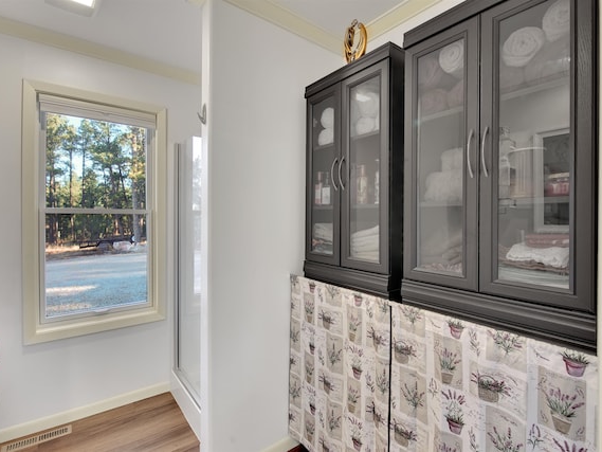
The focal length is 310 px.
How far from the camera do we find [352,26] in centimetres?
160

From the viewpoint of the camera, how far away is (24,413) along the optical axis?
6.20 feet

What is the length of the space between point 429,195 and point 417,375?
695 millimetres

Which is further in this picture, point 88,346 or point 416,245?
point 88,346

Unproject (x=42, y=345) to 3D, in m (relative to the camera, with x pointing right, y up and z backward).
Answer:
(-1.68, -0.78, -1.96)

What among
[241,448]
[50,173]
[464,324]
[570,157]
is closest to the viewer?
[570,157]

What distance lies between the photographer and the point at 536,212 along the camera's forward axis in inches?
39.5

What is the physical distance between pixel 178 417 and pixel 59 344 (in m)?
0.93

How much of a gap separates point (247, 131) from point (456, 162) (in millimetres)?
984

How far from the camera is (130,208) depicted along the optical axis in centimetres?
234

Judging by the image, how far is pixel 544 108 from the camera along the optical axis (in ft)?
3.23

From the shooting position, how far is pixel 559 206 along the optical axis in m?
0.95

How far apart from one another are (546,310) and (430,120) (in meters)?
0.77

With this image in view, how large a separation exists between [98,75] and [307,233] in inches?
72.3

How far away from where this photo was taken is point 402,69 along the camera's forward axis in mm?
1391

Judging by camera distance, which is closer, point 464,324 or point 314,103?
point 464,324

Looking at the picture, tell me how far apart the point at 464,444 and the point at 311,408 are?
82cm

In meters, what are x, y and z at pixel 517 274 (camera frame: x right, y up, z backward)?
(0.70, -0.16, -1.03)

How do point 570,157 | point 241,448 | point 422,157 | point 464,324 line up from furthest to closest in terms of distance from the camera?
point 241,448 > point 422,157 > point 464,324 > point 570,157

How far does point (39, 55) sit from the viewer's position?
191cm

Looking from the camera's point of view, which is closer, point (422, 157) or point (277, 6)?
point (422, 157)

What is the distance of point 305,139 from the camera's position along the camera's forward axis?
1.83 meters

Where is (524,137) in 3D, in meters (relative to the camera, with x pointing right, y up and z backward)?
(0.72, 0.29, -1.03)
